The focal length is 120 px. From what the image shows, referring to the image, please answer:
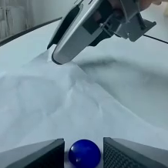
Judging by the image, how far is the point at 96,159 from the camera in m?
0.104

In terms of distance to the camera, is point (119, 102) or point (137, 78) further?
point (137, 78)

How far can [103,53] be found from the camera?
27.6 cm

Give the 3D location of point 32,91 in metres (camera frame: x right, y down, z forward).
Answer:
(-0.070, 0.011, 0.152)

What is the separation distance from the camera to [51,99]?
15.1 centimetres

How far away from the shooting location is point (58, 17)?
1.904m

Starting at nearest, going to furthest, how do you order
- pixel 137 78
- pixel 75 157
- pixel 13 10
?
pixel 75 157, pixel 137 78, pixel 13 10

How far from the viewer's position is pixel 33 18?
2004mm

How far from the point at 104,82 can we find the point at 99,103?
0.048m

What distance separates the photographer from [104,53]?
27.6cm

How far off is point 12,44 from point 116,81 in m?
0.252

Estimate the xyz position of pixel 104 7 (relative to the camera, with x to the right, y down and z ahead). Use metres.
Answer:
(0.025, -0.093, 0.126)

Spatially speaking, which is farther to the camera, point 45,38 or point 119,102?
point 45,38

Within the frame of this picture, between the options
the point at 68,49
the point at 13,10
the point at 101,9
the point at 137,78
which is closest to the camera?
the point at 101,9

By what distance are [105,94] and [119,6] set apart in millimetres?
120

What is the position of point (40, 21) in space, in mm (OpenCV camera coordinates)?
(-844, -1217, 2008)

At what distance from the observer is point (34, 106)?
5.52 inches

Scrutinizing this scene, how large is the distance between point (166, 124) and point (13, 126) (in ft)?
0.668

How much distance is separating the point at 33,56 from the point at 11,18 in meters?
2.018

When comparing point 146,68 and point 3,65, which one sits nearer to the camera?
point 3,65

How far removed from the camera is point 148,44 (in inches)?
15.49

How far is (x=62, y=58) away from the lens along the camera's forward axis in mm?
172
